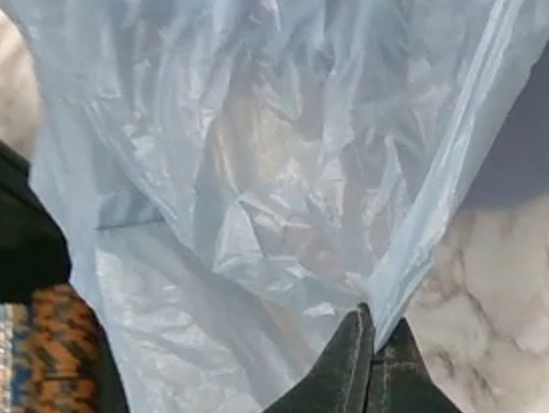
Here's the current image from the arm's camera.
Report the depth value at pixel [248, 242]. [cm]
19
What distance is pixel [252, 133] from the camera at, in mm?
200
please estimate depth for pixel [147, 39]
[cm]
22
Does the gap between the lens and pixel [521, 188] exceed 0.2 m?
yes
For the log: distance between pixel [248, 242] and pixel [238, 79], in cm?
4
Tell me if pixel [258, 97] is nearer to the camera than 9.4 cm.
no
